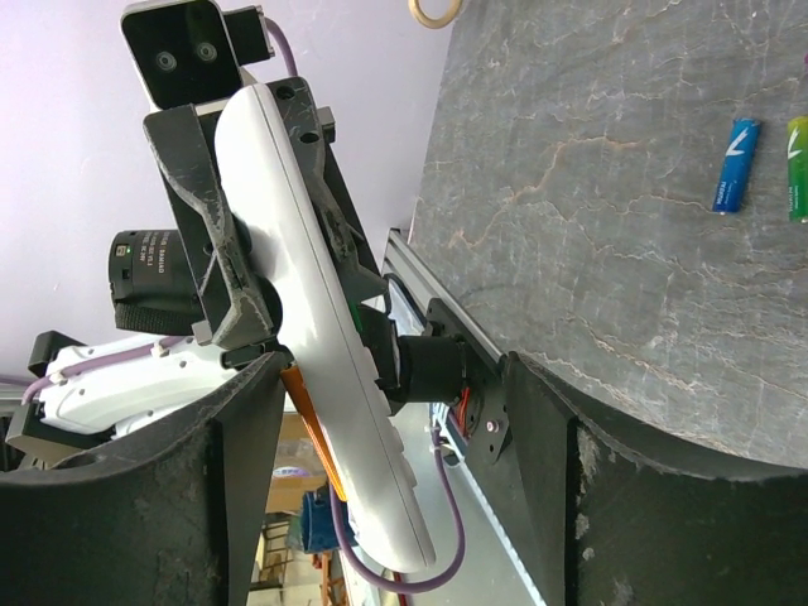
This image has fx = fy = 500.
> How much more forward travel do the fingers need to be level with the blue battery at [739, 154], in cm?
Approximately 11.3 centimetres.
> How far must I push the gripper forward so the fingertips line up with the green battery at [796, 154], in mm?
Around 92 millimetres to go.
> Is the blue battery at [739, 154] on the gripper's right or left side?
Pretty sure it's right.
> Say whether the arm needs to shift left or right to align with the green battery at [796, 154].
Right, no doubt.
